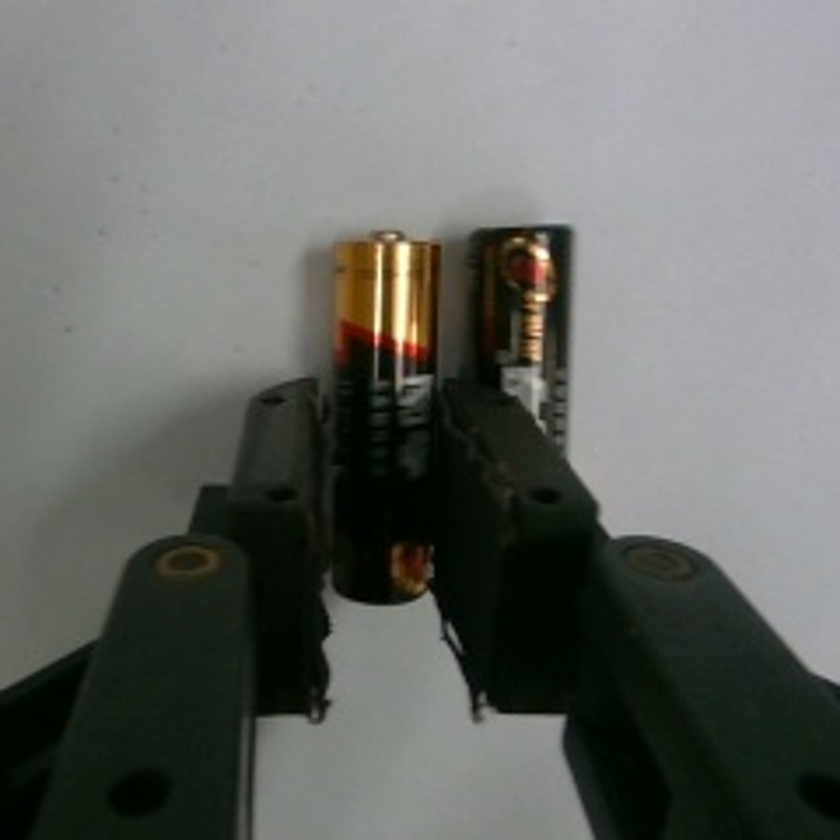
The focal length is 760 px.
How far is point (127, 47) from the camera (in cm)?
9.8
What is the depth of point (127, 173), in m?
0.101
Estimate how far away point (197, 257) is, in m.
0.105
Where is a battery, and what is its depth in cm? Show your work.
Location: (386, 267)
Opposite edges: (379, 603), (388, 232)
Span in the image = sqrt((388 - 379)^2 + (603 - 232)^2) = 371 px
Physical span: about 4.4 cm
Distance = focal length * physical span / span in the image = 760 * 4.4 / 371 = 9.0 cm
